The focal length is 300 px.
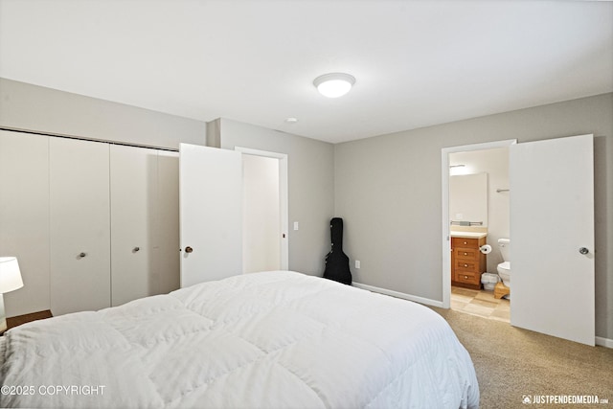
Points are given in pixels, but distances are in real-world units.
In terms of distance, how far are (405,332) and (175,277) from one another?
2761 mm

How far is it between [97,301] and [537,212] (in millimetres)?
4480

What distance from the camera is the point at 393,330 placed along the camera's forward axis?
144cm

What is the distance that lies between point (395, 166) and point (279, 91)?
2.23m

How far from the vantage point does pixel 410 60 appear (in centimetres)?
216

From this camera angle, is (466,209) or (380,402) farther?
(466,209)

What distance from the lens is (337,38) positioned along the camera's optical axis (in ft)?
6.16

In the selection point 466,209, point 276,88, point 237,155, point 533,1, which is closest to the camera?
point 533,1

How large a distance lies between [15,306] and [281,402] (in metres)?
2.67

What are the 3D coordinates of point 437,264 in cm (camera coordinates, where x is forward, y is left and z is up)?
(388, -172, -79)

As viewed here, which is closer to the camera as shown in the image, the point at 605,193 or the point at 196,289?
the point at 196,289

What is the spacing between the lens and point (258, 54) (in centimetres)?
206

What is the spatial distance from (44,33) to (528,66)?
10.8 ft

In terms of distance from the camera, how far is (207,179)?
3.28 m

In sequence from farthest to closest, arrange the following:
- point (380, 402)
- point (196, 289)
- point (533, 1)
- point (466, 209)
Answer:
point (466, 209)
point (196, 289)
point (533, 1)
point (380, 402)

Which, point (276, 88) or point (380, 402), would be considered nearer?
point (380, 402)

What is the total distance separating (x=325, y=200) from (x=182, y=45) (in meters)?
3.29

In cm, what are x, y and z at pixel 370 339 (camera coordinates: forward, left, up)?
(134, -29, -61)

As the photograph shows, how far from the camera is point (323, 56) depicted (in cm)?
211

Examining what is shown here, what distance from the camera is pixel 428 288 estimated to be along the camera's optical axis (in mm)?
3973

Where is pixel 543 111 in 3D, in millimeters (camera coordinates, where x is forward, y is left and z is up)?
(3113, -2495, 978)

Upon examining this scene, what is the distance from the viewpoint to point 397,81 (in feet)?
8.29

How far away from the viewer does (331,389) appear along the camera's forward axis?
103 centimetres
